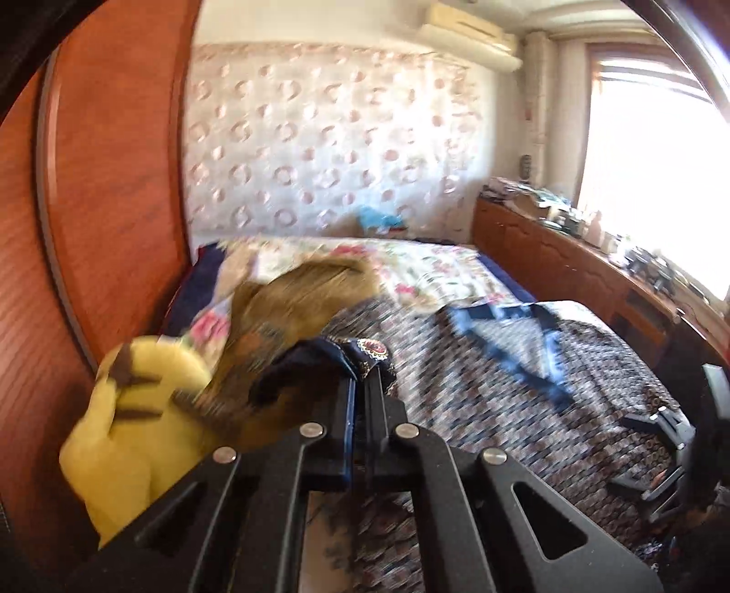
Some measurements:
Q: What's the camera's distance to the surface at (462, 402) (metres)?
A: 0.288 m
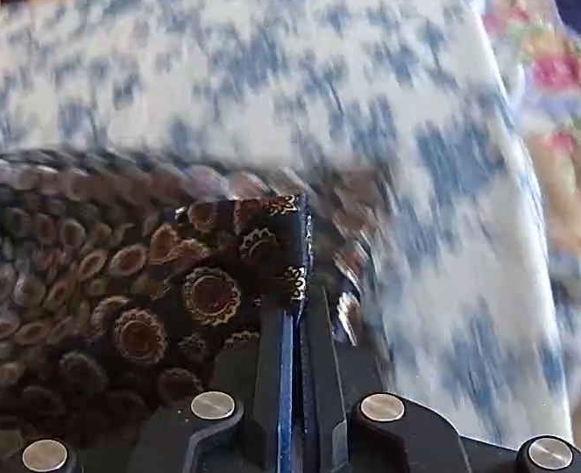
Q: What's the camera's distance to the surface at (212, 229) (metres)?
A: 0.127 m
